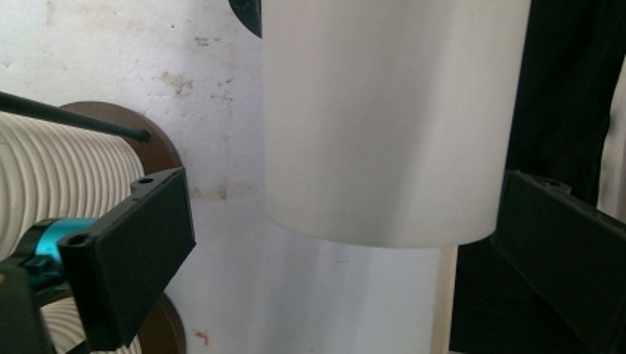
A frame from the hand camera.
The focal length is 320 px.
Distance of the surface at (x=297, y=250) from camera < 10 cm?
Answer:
no
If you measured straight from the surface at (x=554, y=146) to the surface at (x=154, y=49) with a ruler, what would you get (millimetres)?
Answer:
approx 351 mm
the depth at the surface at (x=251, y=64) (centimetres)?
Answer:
20 cm.
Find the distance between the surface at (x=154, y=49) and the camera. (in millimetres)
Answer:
Around 201 mm.
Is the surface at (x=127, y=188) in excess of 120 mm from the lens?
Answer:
yes
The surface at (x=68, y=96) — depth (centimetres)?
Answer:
Roughly 20 cm.
